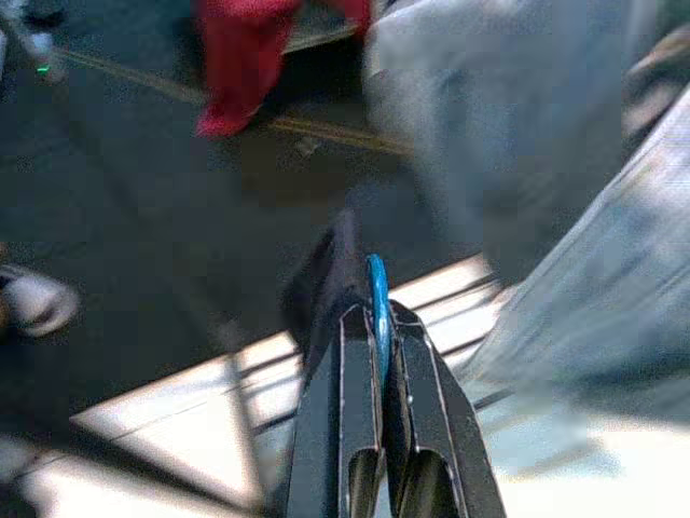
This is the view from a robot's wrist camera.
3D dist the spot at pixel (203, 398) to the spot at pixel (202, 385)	26 millimetres
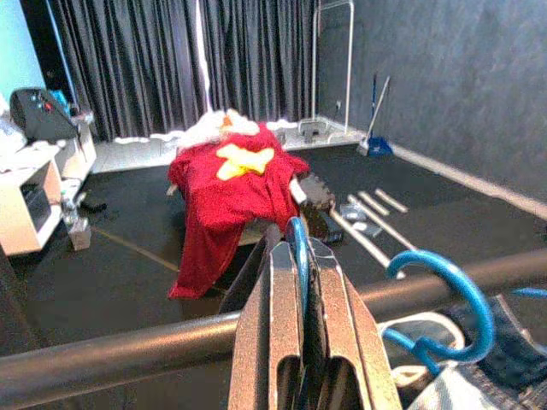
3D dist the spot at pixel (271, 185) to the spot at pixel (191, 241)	343 millimetres
